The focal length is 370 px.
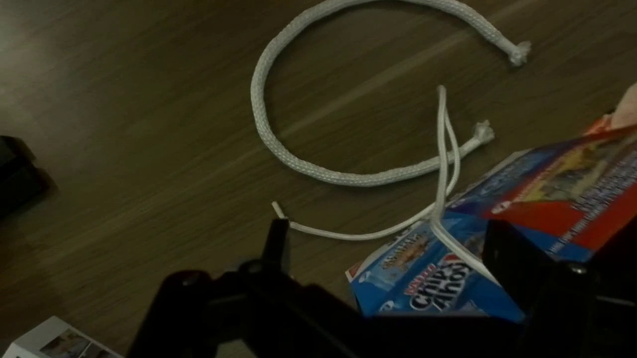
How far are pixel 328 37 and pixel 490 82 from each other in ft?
0.615

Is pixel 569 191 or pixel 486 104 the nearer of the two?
pixel 569 191

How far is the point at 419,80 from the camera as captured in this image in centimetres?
40.3

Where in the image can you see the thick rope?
(258,94)

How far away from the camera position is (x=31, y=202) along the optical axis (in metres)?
0.384

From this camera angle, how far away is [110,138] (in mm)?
385

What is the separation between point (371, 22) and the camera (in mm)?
397

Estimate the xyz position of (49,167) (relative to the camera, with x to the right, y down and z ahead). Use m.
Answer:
(-0.283, -0.014, 0.383)

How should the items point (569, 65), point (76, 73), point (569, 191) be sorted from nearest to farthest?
1. point (569, 191)
2. point (76, 73)
3. point (569, 65)

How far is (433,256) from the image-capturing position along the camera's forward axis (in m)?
0.292

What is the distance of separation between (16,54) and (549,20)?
0.574m

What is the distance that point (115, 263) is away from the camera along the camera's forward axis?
15.40 inches

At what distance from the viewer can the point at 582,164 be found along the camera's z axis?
0.252 metres

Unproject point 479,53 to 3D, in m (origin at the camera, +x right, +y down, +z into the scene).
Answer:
(0.178, -0.142, 0.407)

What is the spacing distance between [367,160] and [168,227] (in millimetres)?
227

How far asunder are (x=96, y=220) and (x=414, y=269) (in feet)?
1.079

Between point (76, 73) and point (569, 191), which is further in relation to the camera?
point (76, 73)

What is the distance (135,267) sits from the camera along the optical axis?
39.3 cm

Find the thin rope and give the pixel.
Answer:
(441,149)
